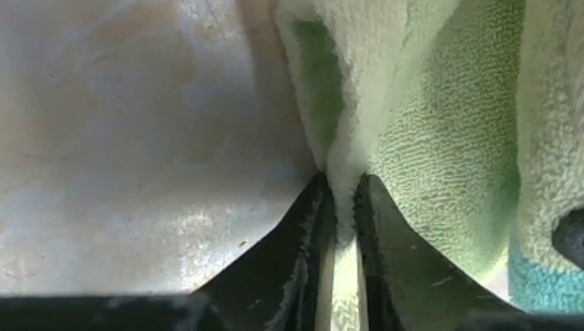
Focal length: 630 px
does the surface at (x=501, y=129) sit further than 6.4 cm away from the lens
Return JSON. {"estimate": true}
Report the depth value at the surface at (x=119, y=208). (Unit: cm) Return JSON. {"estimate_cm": 12.7}
Of the surface at (x=343, y=0) and the surface at (x=256, y=164), which is a longer way from the camera? Return JSON. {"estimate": "surface at (x=256, y=164)"}
Estimate depth: the surface at (x=472, y=82). (Unit: cm) Return JSON. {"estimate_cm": 13.6}
Need to know if the surface at (x=81, y=311) is further from the camera than the surface at (x=207, y=239). Return JSON. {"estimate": false}
how far the surface at (x=501, y=129) from the surface at (x=119, y=208)
(Unit: cm) Return JSON. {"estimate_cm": 8.7}
distance from the surface at (x=256, y=164) to the surface at (x=343, y=0) (cm)? Return JSON. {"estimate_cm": 4.8}
